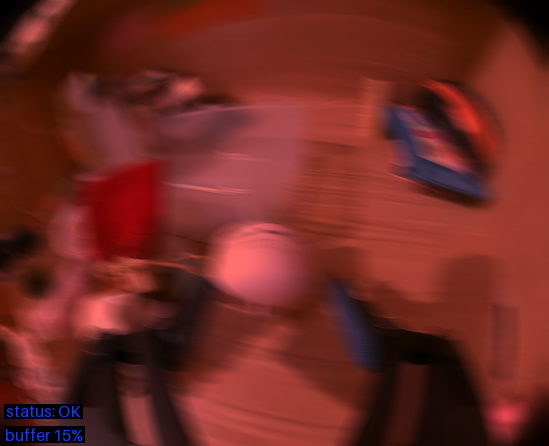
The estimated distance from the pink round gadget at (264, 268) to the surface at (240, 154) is 0.229 m.
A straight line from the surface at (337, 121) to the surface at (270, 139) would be 0.160 m long.
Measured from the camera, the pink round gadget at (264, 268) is 0.099 m away.
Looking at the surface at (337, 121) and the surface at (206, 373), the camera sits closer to the surface at (206, 373).
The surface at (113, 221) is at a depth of 0.120 m.
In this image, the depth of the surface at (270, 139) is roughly 0.258 m.
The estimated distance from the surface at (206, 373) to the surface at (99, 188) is 0.154 m.
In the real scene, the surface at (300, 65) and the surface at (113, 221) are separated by 0.343 m, point to point.
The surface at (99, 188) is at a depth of 0.118 m.
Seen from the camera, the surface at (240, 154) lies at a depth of 0.288 m.
